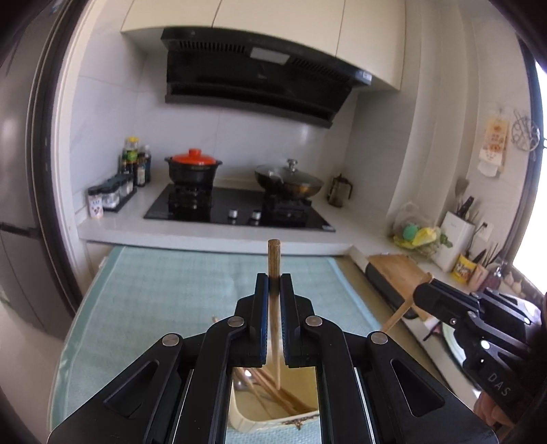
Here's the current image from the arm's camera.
distance from camera to the spot at (x=135, y=110)? Roughly is fine. Answer in a sentence.
Answer: The camera is separated from the spot at (x=135, y=110) by 33in.
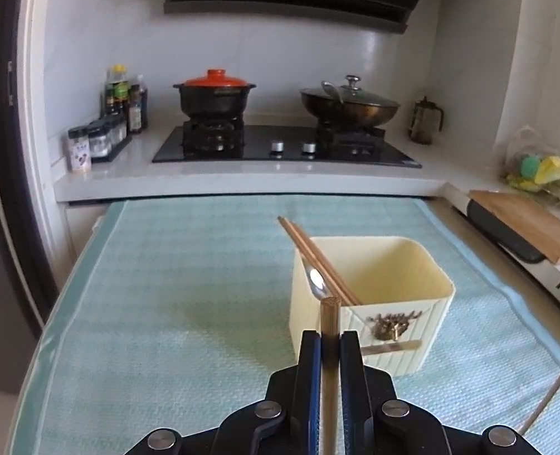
distance from camera to the spot at (x=181, y=13)? Roughly is fine. Answer in a sentence.
Answer: The camera is separated from the spot at (x=181, y=13) by 39in.
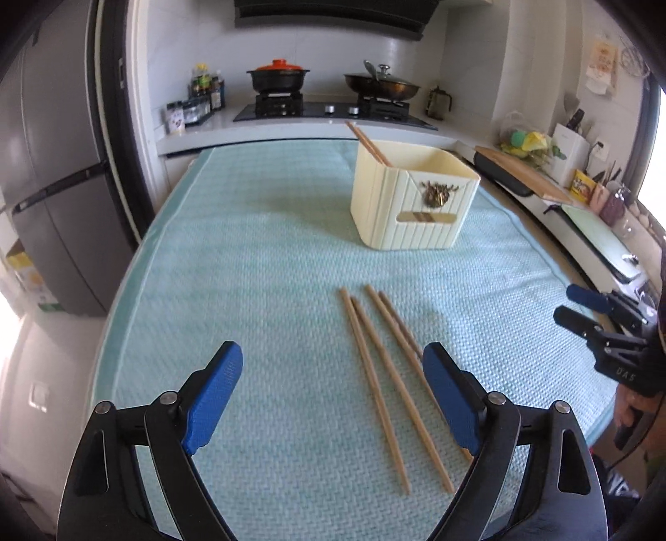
distance from camera to the spot at (x=289, y=210)? Roughly is fine. Answer in a sentence.
Answer: The camera is separated from the spot at (x=289, y=210) by 17in.
